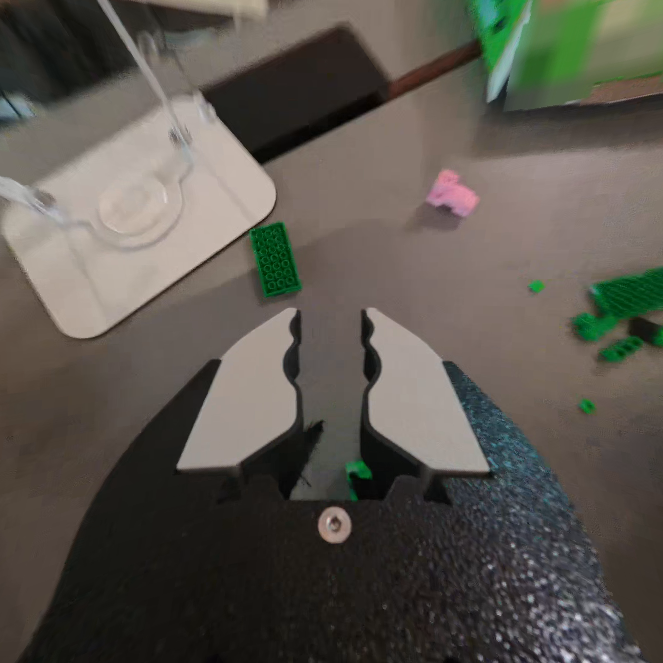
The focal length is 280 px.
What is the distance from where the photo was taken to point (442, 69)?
292 mm

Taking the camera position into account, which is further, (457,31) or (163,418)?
(457,31)

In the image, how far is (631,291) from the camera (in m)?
0.228

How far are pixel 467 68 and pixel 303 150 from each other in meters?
0.192

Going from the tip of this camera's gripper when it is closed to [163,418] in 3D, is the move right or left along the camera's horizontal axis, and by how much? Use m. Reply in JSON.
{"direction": "left", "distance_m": 0.045}

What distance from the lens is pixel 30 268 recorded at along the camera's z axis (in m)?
0.252

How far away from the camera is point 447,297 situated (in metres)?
0.239

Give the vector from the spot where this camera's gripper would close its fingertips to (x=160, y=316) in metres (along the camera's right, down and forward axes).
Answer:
(-0.151, -0.004, 0.100)

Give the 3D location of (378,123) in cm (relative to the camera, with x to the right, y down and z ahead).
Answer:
(4.7, -20.7, 27.7)

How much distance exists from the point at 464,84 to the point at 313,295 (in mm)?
270

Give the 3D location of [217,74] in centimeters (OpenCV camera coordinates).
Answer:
(-12.2, -27.3, 29.6)

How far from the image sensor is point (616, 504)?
0.206 meters

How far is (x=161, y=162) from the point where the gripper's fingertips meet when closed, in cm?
25.5

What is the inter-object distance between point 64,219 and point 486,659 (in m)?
0.375

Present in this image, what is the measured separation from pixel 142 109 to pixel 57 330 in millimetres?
238

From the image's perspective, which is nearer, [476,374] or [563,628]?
[563,628]

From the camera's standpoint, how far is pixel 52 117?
289 millimetres

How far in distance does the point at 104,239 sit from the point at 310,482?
0.918 ft

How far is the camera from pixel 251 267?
250 millimetres

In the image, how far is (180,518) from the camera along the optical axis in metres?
0.054

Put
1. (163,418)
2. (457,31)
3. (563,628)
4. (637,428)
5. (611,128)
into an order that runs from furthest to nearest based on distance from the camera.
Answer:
(457,31) > (611,128) > (637,428) > (163,418) > (563,628)

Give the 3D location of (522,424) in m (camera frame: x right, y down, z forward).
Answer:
(0.150, 0.073, 0.218)

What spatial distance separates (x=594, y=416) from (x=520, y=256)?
141mm

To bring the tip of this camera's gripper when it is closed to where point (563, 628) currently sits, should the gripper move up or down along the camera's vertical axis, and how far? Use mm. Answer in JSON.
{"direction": "down", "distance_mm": 51}

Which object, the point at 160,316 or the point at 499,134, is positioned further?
the point at 499,134

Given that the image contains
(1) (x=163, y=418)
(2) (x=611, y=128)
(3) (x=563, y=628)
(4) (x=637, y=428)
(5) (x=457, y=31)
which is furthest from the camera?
(5) (x=457, y=31)

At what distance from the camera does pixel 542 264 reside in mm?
242
